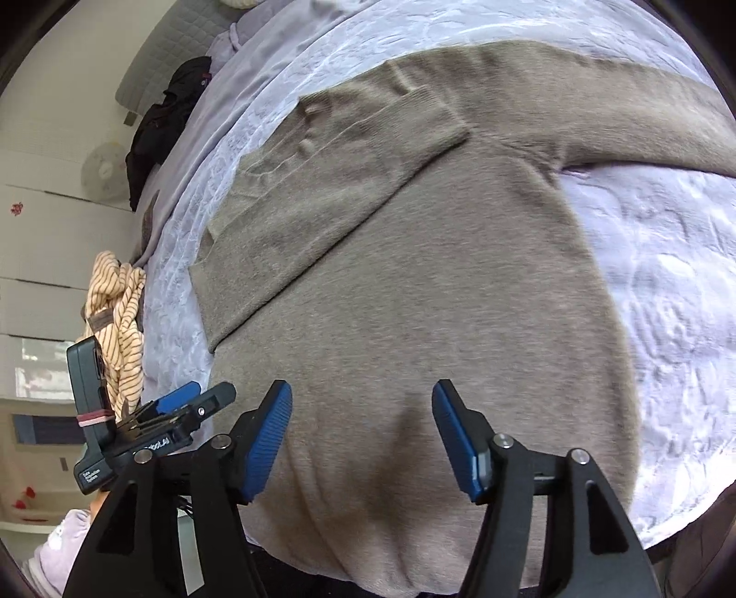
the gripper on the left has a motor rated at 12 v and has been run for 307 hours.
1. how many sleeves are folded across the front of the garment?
one sleeve is folded across the front.
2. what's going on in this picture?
a grey-brown sweater is laid out on a pale bedspread with one sleeve folded across it, while black gripper fingers with blue pads reach in from the bottom and another gripper is at the left.
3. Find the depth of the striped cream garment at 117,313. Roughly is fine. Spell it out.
Fifty-six centimetres
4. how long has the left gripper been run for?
307 hours
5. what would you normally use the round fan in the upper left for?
it's used to blow air around and keep a room cool.
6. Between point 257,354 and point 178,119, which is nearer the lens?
Point 257,354
